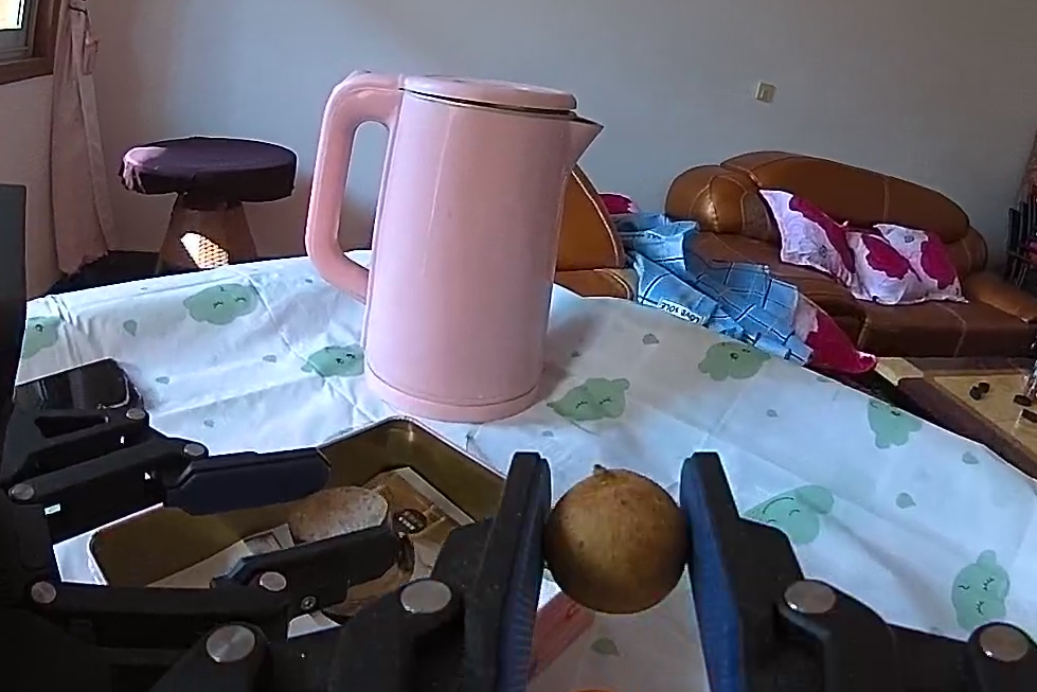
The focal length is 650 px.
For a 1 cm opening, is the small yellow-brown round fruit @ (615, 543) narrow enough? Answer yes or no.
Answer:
no
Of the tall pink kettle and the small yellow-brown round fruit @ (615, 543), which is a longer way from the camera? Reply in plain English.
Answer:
The tall pink kettle is more distant.
